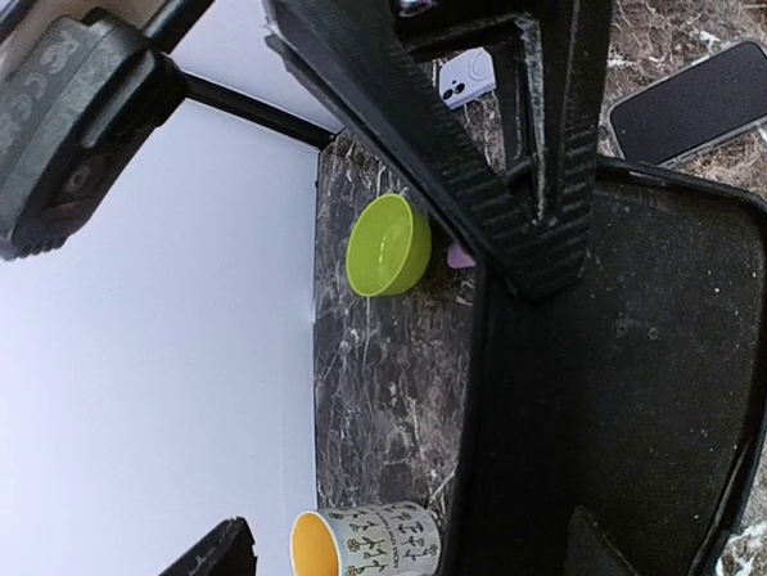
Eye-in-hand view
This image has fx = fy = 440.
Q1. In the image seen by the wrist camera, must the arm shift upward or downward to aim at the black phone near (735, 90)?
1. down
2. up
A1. 2.

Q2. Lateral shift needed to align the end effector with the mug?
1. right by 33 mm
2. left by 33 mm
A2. 2.

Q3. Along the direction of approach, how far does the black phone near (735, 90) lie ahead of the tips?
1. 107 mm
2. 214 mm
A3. 2.

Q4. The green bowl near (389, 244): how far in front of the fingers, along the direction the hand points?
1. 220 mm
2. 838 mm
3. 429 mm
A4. 3.

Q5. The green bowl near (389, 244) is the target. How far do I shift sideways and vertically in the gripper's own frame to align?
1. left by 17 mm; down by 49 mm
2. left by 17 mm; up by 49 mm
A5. 1.

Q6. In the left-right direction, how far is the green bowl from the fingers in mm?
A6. left by 17 mm

